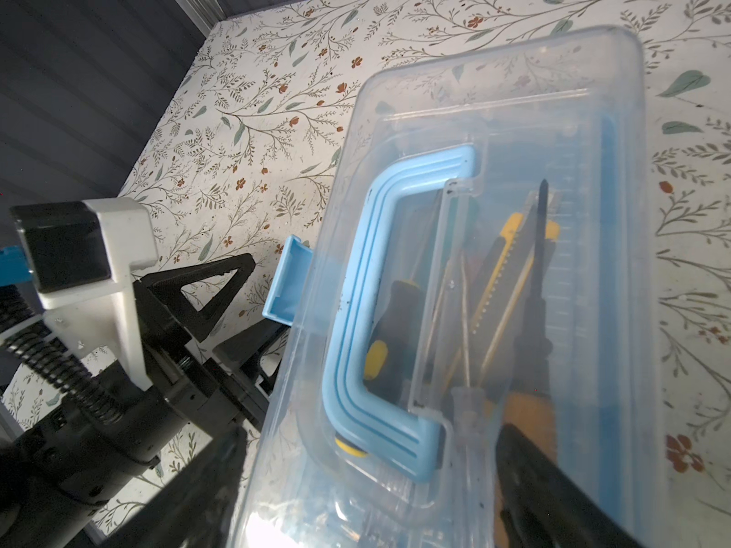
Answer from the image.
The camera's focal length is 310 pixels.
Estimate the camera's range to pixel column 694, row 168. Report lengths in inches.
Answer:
8.2
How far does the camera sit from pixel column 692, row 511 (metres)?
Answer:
0.161
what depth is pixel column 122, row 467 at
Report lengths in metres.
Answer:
0.181
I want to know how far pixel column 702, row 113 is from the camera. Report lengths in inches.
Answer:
8.6
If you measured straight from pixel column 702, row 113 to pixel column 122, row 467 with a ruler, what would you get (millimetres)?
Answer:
442
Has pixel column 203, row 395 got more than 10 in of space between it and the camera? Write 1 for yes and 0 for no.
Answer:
0
